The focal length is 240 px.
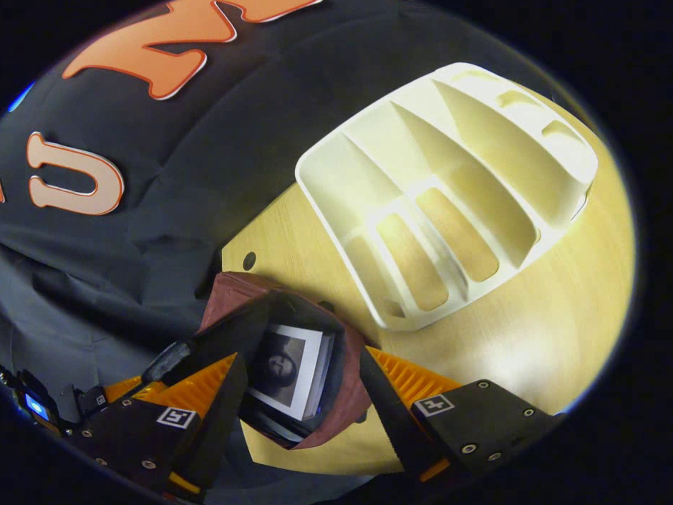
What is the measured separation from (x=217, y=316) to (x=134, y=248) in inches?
16.52

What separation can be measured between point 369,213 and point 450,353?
26.4 centimetres

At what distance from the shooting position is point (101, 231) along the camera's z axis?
380 mm

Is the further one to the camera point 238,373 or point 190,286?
point 190,286

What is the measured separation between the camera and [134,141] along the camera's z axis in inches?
9.69

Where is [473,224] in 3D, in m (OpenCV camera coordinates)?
(0.200, -0.046, 0.287)

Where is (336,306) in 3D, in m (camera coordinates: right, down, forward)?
(0.002, 0.105, 0.385)

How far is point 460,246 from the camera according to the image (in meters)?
0.291

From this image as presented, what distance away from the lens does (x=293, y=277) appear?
18.51 inches

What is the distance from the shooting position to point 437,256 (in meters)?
0.307

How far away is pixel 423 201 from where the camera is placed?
0.339 metres

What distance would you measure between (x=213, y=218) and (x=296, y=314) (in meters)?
0.395

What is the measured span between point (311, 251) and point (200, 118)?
0.368 metres

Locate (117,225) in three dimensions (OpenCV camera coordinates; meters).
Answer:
(-0.572, -0.090, 0.401)

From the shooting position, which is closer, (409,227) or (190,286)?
(409,227)

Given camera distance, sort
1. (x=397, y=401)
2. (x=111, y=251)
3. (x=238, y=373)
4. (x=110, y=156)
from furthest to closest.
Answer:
(x=111, y=251), (x=110, y=156), (x=238, y=373), (x=397, y=401)

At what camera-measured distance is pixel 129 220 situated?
40.7cm

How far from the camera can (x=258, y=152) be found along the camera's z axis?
41.9 cm

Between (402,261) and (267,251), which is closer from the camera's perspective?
(402,261)

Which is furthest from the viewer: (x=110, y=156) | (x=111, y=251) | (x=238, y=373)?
(x=111, y=251)

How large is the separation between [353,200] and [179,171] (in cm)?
35.6

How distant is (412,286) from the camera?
314mm

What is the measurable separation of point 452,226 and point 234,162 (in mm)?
429
